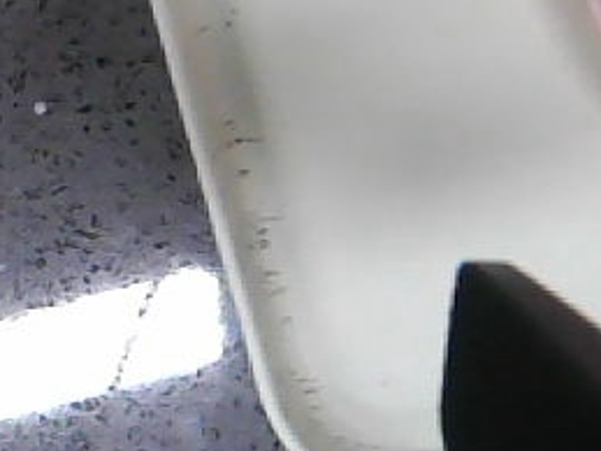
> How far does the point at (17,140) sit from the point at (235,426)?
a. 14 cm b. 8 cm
b.
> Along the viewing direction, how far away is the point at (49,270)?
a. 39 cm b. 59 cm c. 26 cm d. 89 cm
c.
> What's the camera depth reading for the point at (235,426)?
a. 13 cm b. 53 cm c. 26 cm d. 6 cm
c.
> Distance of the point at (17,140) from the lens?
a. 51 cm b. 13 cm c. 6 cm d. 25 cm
d.
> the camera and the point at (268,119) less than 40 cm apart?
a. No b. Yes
b.
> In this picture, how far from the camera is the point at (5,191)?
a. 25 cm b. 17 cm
a.
